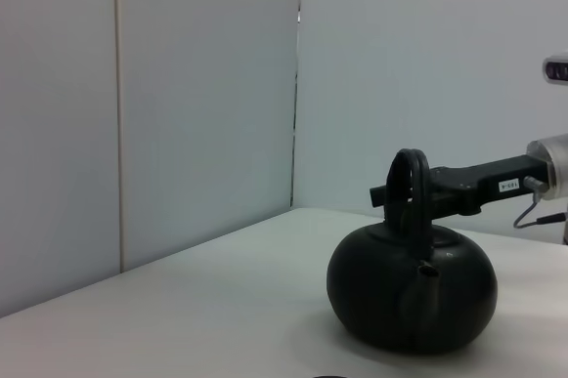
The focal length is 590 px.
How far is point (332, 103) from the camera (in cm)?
91.8
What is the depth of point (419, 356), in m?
0.47
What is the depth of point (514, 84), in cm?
78.9
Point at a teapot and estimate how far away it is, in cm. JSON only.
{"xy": [413, 284], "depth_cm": 43.0}
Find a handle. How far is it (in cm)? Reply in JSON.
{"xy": [408, 173], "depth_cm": 49.8}
